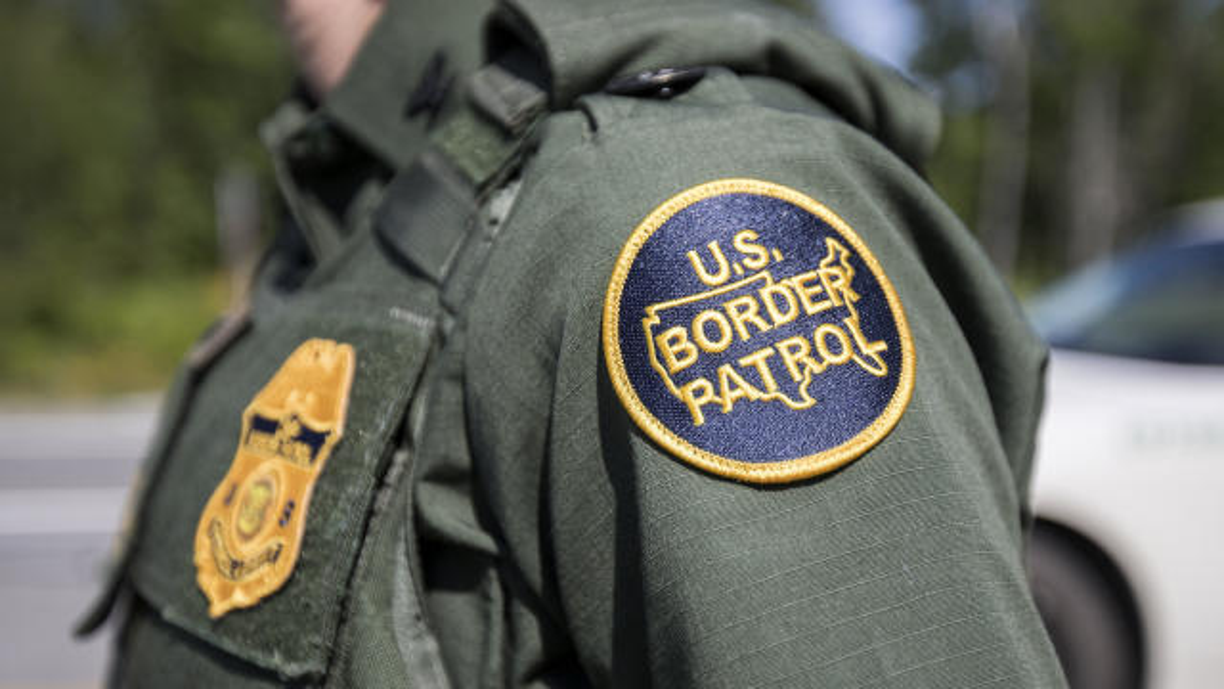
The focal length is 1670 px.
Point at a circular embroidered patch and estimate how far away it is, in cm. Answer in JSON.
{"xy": [756, 333], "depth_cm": 46.7}
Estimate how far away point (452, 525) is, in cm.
50.2
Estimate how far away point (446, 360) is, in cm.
51.5
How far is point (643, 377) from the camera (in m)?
0.47
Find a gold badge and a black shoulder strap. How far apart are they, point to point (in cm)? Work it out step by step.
Gold badge: pixel (272, 477), depth ≈ 54.3 cm
Black shoulder strap: pixel (461, 169), depth ≈ 53.7 cm
Difference in the image plane ≈ 11.8 cm
Depth difference = 54.3 − 53.7 = 0.6 cm
Distance = √(difference in the image plane² + depth difference²) = √(11.8² + 0.6²) = 11.8 cm
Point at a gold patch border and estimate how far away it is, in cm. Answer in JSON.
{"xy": [721, 462], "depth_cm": 45.8}
